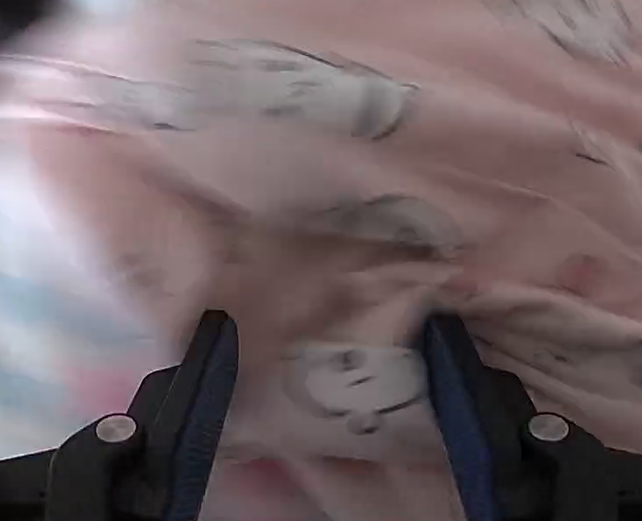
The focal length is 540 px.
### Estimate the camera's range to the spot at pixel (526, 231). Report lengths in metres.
Seen from the camera, the spot at pixel (526, 231) lies at a depth of 0.139 meters.

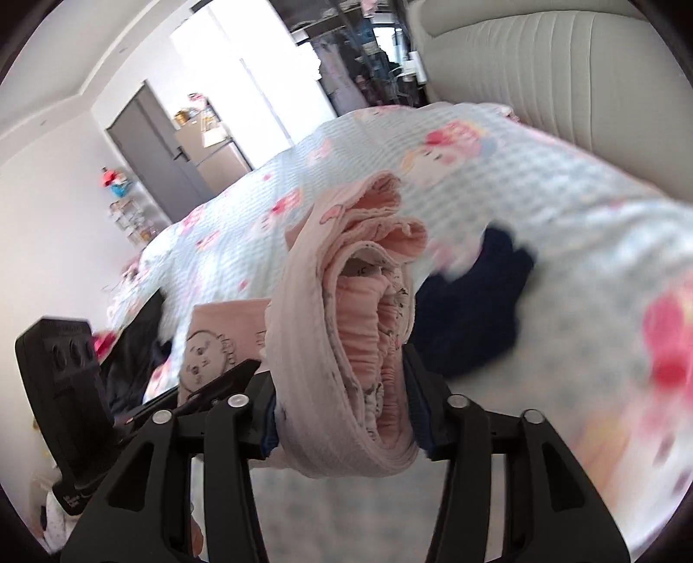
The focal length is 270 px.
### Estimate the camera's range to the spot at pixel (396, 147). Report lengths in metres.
Seen from the camera, the spot at pixel (396, 147) lies at a depth of 0.574 meters.

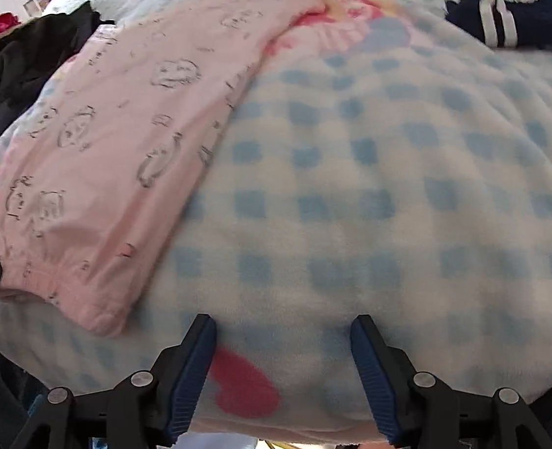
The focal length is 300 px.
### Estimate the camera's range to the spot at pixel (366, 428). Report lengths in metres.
Seen from the camera, the spot at pixel (366, 428) lies at a depth of 0.098 meters.

